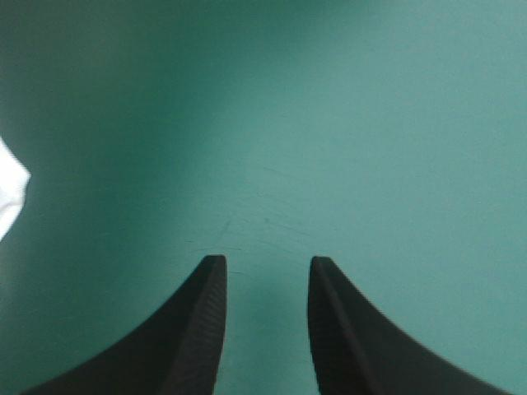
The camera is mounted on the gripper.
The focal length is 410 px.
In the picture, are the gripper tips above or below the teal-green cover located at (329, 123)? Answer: below
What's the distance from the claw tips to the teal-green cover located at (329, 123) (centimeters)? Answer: 30.0
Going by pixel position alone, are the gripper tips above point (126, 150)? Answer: no
